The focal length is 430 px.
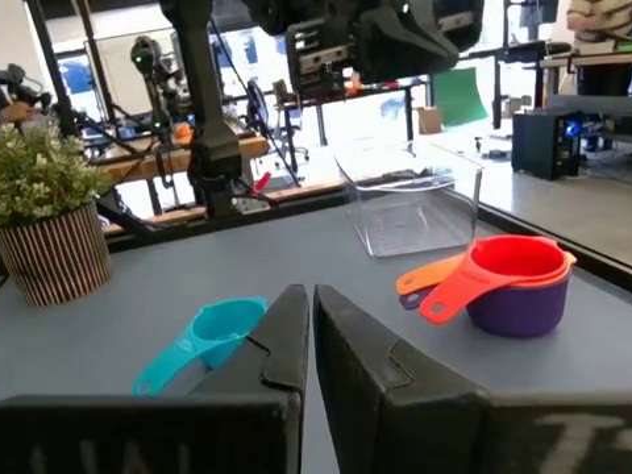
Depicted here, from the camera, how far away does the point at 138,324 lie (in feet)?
1.60

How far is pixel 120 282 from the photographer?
1.977 ft

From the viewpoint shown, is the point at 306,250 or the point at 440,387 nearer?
the point at 440,387

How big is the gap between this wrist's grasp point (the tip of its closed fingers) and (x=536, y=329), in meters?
0.33

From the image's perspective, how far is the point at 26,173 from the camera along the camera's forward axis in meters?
0.50

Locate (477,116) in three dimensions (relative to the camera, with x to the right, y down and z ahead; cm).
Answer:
(163.6, -123.1, 456.0)

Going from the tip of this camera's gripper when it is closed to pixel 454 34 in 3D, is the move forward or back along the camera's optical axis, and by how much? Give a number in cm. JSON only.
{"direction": "forward", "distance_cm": 20.5}

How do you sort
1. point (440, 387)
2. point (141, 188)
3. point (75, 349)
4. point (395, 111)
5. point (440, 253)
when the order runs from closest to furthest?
point (440, 387)
point (75, 349)
point (440, 253)
point (141, 188)
point (395, 111)

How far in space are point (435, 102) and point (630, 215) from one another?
2441 millimetres

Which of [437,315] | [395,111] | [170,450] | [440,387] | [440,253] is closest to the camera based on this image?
[170,450]

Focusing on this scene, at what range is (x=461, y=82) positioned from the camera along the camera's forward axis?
4.43m

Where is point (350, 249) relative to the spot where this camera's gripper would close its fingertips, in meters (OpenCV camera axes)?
(0.046, -0.002, 0.497)

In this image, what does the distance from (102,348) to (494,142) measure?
418.9cm

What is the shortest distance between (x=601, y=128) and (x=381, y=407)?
12.361 ft

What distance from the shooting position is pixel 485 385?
340 mm

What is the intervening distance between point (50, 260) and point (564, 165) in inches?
136.94

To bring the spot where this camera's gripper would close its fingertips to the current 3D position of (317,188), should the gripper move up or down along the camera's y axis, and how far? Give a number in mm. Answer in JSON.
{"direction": "up", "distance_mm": 112}

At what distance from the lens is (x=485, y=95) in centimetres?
448.3

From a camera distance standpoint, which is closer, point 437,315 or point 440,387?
point 440,387

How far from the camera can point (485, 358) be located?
0.37 metres

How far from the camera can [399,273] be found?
52.1 centimetres

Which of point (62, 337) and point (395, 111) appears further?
point (395, 111)

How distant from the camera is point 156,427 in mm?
34

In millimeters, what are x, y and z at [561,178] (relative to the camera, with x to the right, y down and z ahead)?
(1725, -413, 3193)

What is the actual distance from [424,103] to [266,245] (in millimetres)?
4294

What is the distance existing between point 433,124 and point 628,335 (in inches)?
175.90

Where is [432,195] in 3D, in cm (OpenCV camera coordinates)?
(13.8, -5.0, 53.0)
